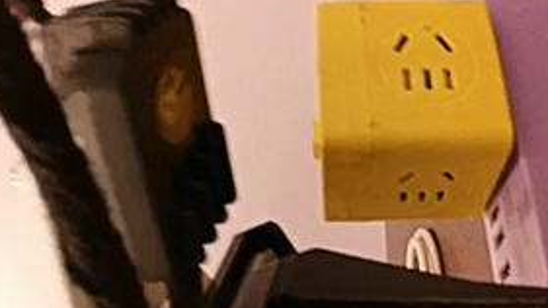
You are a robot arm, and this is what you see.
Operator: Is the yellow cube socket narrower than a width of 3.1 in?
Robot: Yes
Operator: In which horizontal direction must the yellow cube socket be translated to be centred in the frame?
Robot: Left
